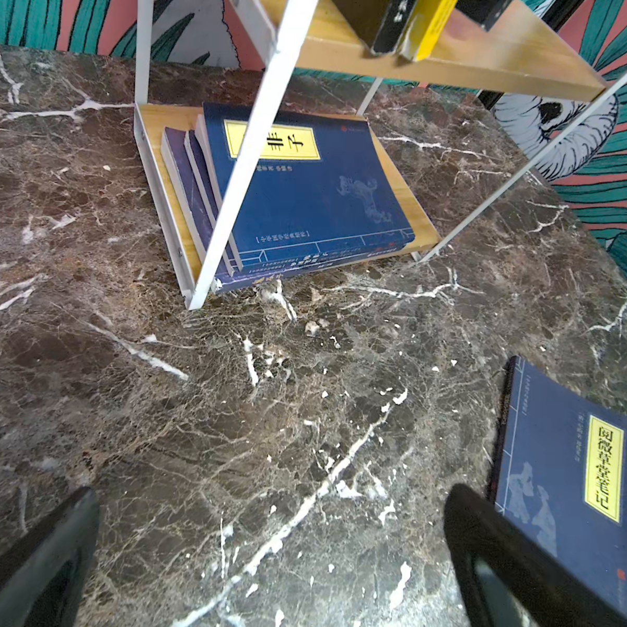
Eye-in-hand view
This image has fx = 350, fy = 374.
> Assuming the camera doesn't move, which way should the yellow label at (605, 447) be pushed sideways so it sits in the horizontal centre of the image? Format: JSON
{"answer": "left"}
> Which direction should the gripper move sideways to line up with the black book at (382, 27)? Format: JSON
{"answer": "right"}
> in the image, relative to the navy book at (563, 486), is the black book at (382, 27) left or right? Format: JSON
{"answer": "left"}
